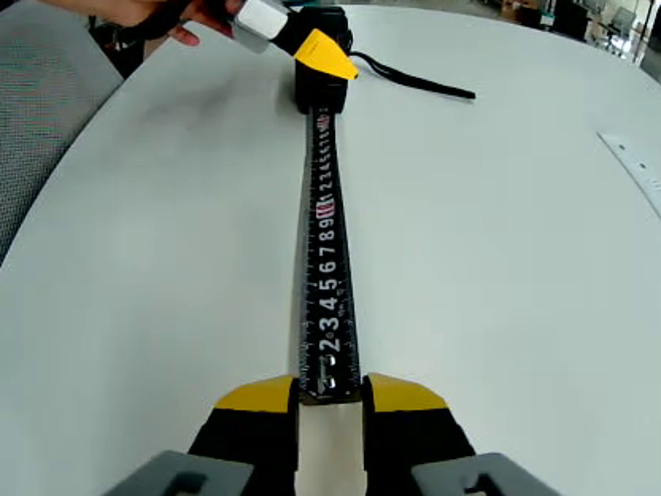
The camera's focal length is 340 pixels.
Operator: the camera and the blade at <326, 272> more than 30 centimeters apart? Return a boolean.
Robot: false
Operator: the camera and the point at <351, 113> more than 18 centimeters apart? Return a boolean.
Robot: true
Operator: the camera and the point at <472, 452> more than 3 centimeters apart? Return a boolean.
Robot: true
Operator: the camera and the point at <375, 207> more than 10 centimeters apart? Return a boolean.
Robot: true
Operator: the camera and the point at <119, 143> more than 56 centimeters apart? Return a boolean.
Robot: false
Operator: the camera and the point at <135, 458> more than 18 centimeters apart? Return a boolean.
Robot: false
